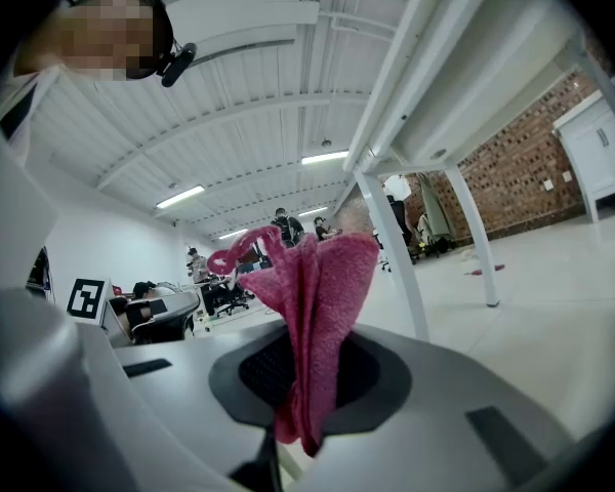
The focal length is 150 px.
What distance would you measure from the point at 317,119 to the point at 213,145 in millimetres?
1943

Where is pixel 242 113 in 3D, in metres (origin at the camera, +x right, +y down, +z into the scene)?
(-0.942, -1.890, 1.698)

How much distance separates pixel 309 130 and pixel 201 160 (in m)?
2.186

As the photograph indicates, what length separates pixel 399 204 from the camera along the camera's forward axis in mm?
2174

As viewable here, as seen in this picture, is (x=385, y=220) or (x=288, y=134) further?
(x=288, y=134)

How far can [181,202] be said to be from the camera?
10.590 feet

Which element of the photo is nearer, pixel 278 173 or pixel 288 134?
pixel 288 134

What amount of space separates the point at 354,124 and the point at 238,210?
4199 mm

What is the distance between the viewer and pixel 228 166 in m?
2.883

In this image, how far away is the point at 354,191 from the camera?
4.758 meters

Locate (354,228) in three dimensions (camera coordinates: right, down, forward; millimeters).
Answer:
(1716, -658, 5507)

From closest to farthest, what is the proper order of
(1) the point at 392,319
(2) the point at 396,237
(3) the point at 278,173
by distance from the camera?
(2) the point at 396,237
(1) the point at 392,319
(3) the point at 278,173

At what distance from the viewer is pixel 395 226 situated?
41.5 centimetres

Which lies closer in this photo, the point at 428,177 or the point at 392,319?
the point at 392,319

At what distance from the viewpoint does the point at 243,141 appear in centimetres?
241.8

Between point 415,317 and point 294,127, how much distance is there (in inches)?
127.33

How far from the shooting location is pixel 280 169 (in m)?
3.475

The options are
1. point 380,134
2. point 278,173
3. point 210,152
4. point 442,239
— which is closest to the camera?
point 380,134

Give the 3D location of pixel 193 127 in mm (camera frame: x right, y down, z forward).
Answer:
(-1668, -1702, 1599)

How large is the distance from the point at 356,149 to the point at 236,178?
3751 mm

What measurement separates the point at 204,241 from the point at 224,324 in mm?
4591

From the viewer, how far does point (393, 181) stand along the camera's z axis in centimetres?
241.6

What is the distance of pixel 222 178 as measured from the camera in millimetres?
3198
